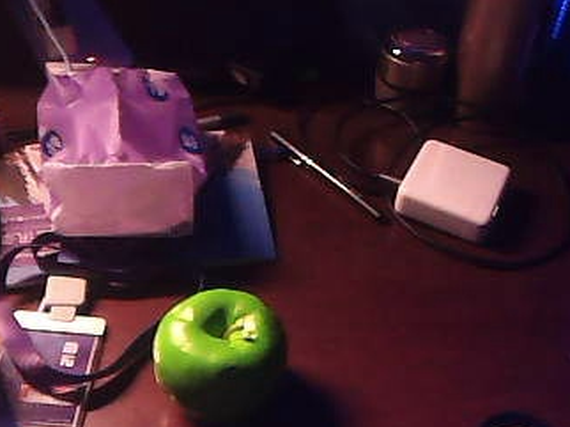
- the camera and the surface at (546,335) more than 110 cm apart?
= no
- How far back from the lens is the surface at (77,213)? (in centimetres) Leave out the unit.
= 57.9
- How far into the scene is the surface at (91,167), counting from the camera? (in centimetres) Leave out the unit.
= 55.8
- Now find how far the surface at (91,167) is from the surface at (255,217). (in centimetres) Leave out the unit.
= 14.2
- Judging by depth only, is the surface at (354,93) nearer to the viewer than the surface at (184,403)?
= no
